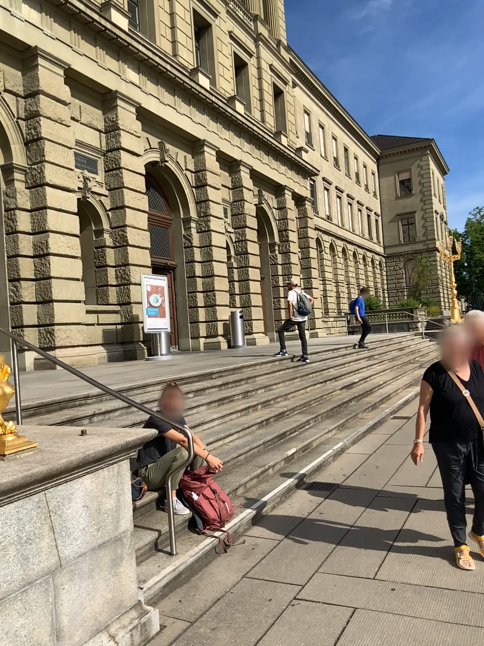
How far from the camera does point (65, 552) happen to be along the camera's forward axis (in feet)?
8.57

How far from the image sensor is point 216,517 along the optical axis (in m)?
4.32

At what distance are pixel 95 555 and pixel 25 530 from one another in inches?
20.6

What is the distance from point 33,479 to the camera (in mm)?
2371

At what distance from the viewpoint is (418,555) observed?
3.74 metres

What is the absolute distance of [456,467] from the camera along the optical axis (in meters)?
3.60

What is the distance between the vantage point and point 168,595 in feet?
11.1

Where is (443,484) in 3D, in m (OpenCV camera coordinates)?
(1.39, 1.15, 3.68)

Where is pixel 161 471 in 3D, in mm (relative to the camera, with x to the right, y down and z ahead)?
(-637, 1246, 4297)

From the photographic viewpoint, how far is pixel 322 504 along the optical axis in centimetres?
473

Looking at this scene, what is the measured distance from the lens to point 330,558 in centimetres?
380

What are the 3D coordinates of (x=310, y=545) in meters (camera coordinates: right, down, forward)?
(0.52, 1.72, 4.04)

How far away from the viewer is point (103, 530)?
285 cm

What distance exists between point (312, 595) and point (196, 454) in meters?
1.50
